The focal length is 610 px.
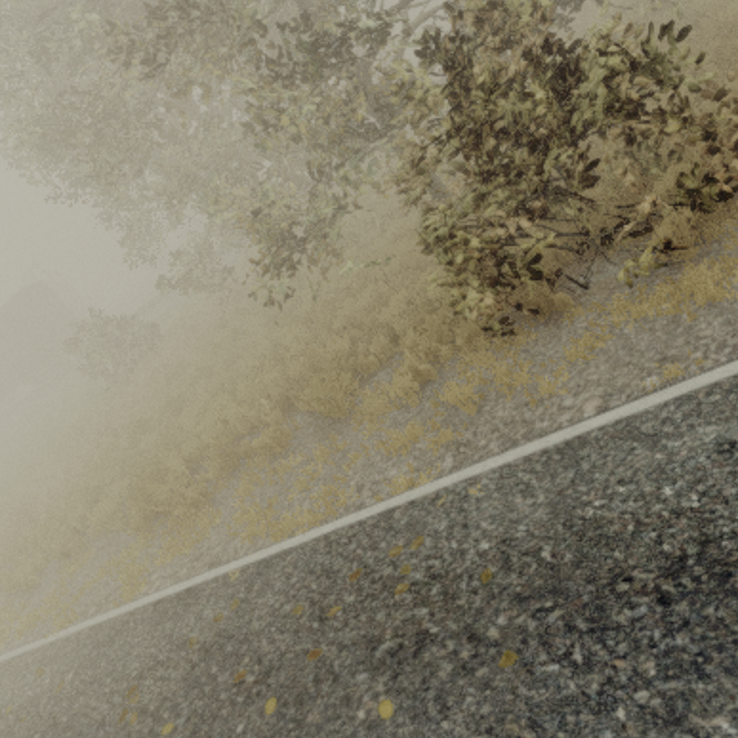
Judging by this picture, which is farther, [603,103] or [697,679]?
[603,103]

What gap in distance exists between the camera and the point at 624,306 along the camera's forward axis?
6721mm

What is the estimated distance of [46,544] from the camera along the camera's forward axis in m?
12.1

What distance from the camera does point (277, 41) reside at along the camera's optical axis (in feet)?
48.8

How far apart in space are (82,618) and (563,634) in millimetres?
7592

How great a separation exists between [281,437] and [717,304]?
5.73 m

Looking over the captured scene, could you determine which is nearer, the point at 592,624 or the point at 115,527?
the point at 592,624

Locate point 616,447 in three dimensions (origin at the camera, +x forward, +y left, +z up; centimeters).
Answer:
(508, -192, -61)

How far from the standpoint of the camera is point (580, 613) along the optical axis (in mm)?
4069

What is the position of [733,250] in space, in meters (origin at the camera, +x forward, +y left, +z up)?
(6.47, -3.55, 1.18)

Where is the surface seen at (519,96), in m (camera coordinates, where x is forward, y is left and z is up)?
(6.13, -1.43, 2.67)

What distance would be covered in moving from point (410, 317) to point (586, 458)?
4.79m

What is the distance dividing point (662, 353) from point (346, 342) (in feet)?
16.2

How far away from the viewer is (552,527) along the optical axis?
188 inches

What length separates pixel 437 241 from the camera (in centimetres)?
683

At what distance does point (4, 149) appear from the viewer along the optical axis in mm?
14585

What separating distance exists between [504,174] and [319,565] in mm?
4465

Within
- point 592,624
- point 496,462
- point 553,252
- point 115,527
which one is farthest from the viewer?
point 115,527

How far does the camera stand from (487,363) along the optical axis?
747cm

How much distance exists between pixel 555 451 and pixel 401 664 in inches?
86.5

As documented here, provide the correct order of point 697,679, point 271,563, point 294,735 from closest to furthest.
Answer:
1. point 697,679
2. point 294,735
3. point 271,563

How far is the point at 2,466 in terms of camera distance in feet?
77.2

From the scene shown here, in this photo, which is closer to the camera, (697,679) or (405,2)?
(697,679)
